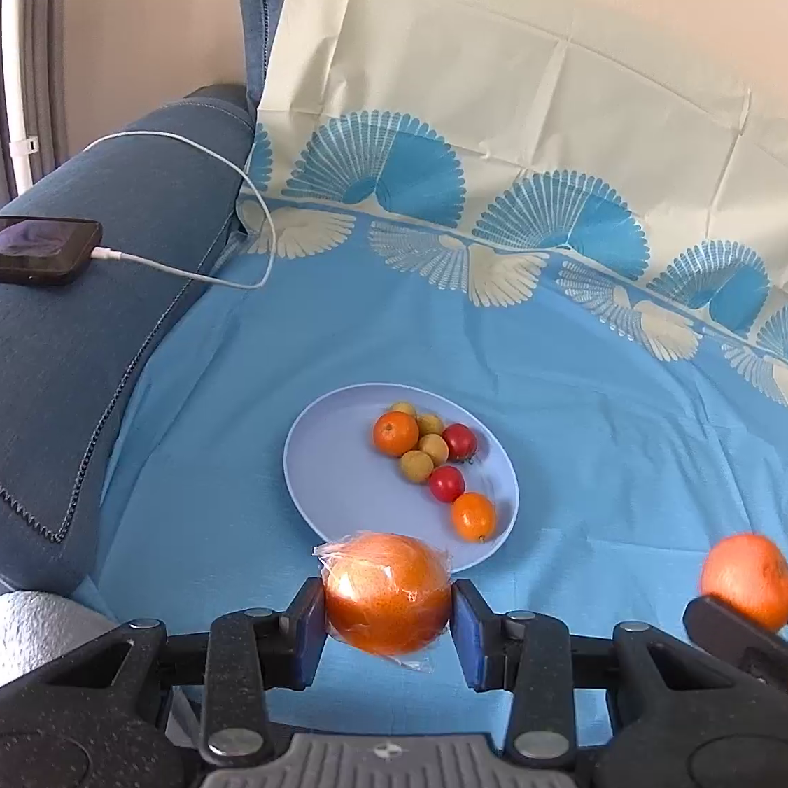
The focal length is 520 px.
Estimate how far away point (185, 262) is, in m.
0.475
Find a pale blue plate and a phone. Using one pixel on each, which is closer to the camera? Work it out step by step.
Pale blue plate: at (346, 488), depth: about 41.5 cm
Phone: at (31, 254), depth: about 28.0 cm
Compare the depths: 28.0 < 41.5
Closer: phone
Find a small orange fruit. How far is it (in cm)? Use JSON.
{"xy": [747, 573], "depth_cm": 13.6}
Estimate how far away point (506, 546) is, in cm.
41.4
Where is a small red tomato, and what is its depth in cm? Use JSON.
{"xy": [447, 485], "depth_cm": 41.6}
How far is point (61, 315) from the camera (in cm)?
29.3
